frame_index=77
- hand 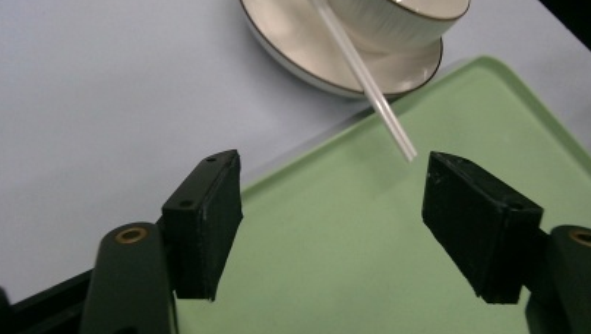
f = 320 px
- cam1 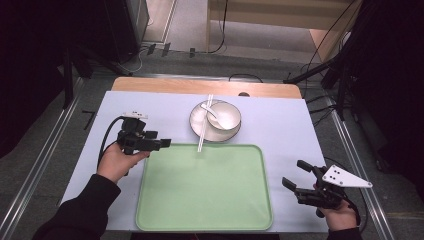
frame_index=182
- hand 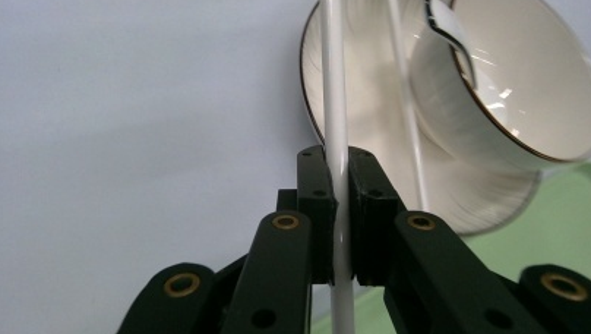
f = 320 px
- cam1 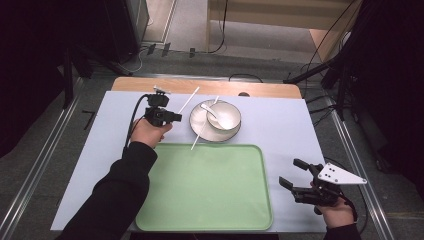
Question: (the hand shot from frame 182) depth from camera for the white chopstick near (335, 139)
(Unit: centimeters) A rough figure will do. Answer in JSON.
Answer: {"value_cm": 11}

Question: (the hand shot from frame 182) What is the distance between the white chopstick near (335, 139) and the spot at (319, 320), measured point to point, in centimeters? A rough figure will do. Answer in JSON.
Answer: {"value_cm": 10}

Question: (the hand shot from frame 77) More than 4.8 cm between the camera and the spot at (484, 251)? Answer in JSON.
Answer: {"value": true}

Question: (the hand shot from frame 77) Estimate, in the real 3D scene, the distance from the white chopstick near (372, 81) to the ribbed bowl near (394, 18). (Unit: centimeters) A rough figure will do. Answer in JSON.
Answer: {"value_cm": 4}

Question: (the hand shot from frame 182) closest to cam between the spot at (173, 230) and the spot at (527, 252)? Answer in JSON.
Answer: {"value": "spot at (173, 230)"}

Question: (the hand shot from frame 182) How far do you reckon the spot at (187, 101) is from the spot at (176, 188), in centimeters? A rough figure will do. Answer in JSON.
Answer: {"value_cm": 5}

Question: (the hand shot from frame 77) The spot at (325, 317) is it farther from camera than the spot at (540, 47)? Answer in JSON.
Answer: {"value": false}

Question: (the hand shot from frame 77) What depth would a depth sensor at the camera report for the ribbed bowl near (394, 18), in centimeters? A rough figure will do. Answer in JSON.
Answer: {"value_cm": 21}

